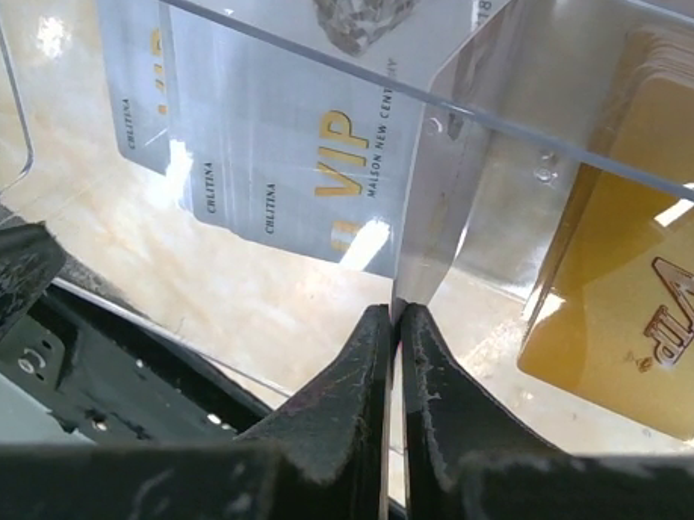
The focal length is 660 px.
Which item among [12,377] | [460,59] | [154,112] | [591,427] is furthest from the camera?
[12,377]

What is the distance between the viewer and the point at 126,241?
10.69 inches

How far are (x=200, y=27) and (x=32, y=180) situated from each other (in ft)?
0.517

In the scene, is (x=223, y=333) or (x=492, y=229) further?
(x=223, y=333)

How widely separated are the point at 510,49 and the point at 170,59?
0.083 meters

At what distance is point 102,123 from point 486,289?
0.467ft

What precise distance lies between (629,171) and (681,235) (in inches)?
0.76

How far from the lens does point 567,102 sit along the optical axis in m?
0.144

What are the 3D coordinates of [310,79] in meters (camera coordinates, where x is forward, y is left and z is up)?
(0.145, 0.008, 0.040)

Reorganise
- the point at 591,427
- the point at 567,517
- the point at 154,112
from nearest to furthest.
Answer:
the point at 567,517 → the point at 154,112 → the point at 591,427

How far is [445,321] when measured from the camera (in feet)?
0.694

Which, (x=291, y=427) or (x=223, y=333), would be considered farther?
(x=223, y=333)

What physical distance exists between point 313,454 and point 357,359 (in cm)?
3.7

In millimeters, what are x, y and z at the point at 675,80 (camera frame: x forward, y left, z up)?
(105, -56, 31)

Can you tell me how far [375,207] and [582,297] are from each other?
2.14 inches

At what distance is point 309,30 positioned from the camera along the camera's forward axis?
0.138m

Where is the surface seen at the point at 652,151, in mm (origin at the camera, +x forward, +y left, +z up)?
(114, -56, 20)

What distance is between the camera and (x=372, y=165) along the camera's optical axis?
15.5 centimetres

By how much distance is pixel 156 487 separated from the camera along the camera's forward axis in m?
0.034

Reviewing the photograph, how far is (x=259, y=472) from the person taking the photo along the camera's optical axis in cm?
3.4

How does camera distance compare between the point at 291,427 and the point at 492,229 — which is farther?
the point at 492,229

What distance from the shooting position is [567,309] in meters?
0.146

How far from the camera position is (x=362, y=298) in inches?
8.87
